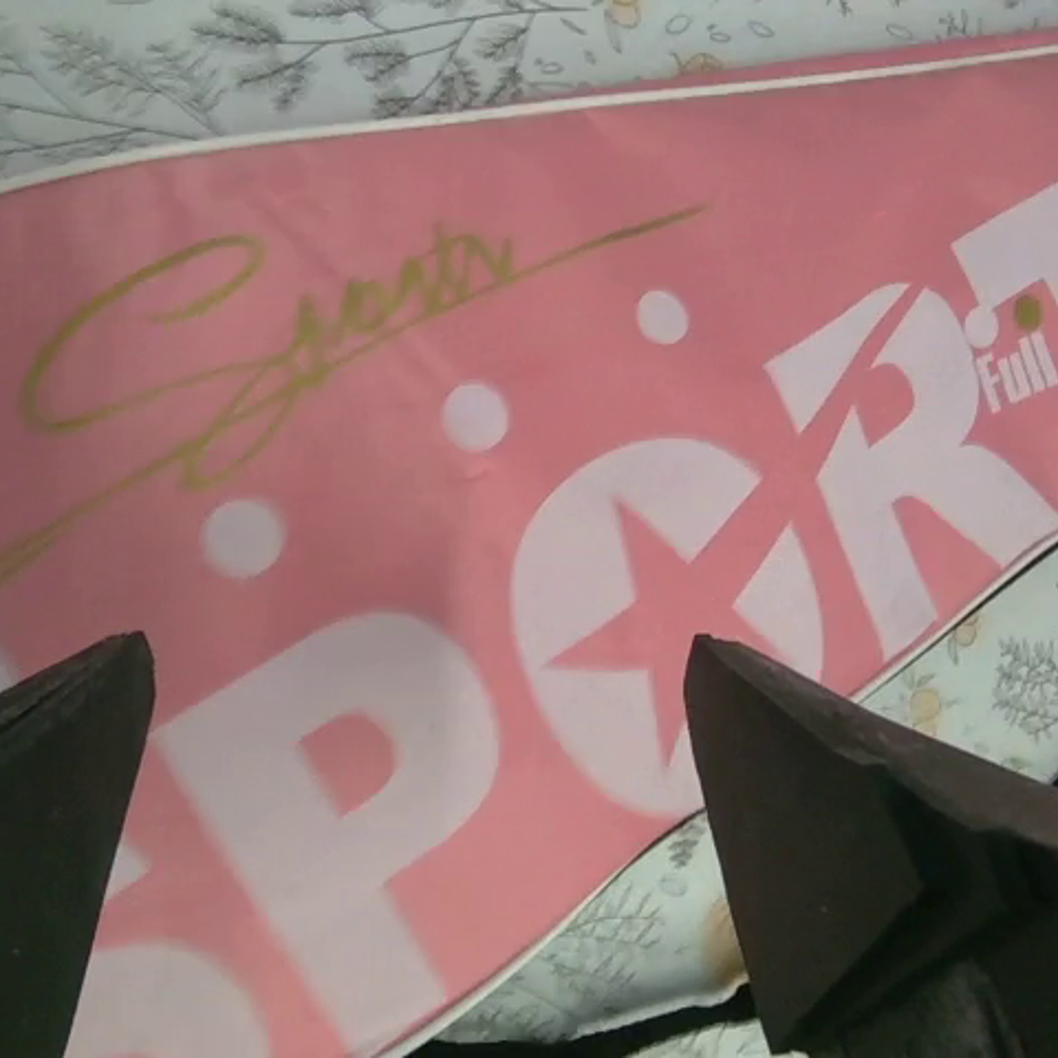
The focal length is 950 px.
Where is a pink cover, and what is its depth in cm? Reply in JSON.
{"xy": [430, 408], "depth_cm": 24.2}
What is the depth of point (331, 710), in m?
0.233
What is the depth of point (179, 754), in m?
0.224
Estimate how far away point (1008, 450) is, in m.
0.302
